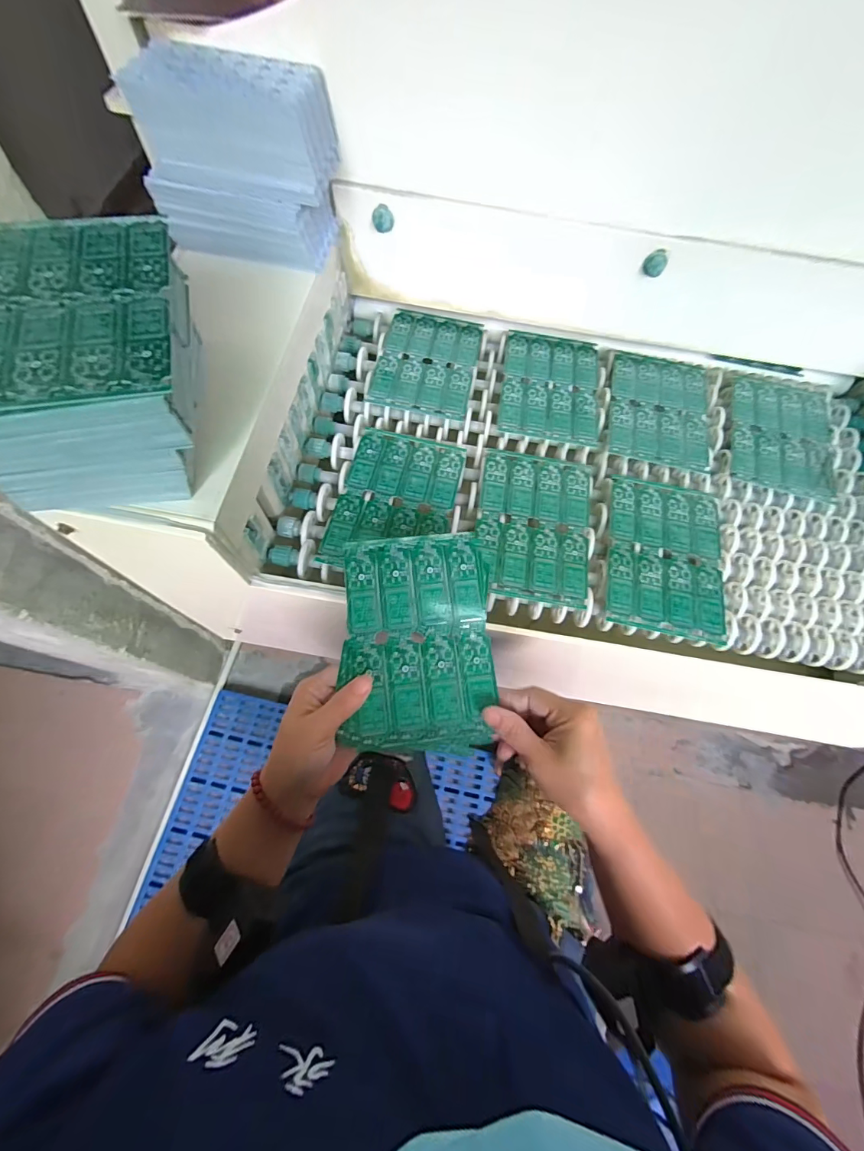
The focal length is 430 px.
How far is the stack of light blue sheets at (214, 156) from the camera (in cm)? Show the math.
Edges: (225, 50), (225, 256)
True size ≈ 20.4 cm
Apparent size = 256 - 50 = 206 px
Depth = focal length · true size / apparent size = 430 · 20.4 / 206 = 42.6 cm
